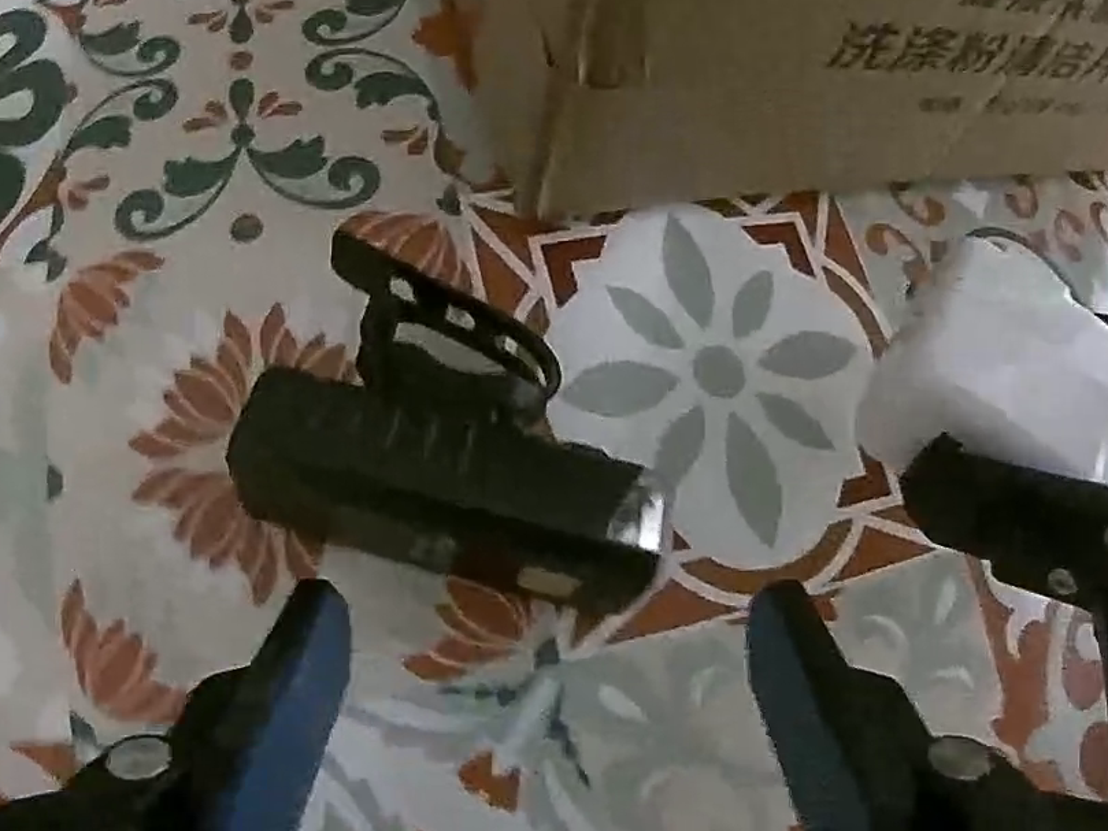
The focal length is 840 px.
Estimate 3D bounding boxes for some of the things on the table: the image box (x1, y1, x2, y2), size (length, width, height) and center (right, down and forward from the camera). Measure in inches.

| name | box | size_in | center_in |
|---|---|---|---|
| black handheld device | [227, 230, 667, 612] | [2.7, 1.9, 1.2] | [-0.6, 0.2, 5.7] |

